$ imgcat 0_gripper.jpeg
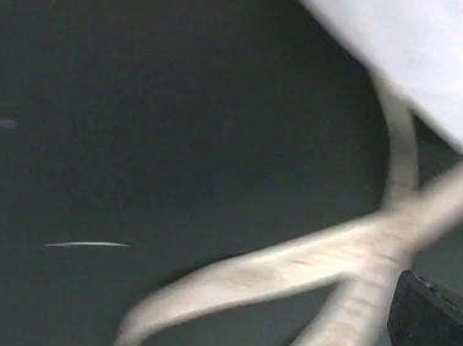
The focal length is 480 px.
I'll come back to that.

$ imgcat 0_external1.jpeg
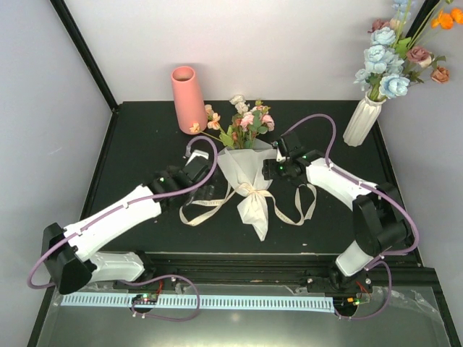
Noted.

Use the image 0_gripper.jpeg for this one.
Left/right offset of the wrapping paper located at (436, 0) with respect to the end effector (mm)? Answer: Right by 126 millimetres
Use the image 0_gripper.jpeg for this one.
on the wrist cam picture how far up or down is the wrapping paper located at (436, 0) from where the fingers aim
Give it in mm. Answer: Up by 32 millimetres
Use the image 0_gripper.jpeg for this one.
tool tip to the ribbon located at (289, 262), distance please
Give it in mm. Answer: 181 millimetres
